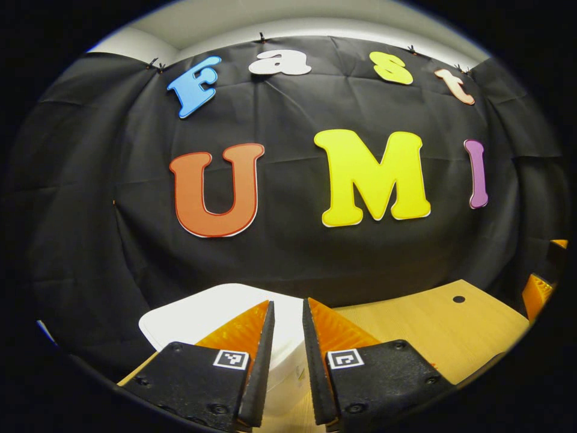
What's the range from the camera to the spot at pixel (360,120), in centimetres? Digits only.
46.4

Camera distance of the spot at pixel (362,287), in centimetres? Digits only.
51.2

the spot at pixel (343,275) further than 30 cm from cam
Yes.

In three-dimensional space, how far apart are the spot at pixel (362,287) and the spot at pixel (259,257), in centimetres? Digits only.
32.2

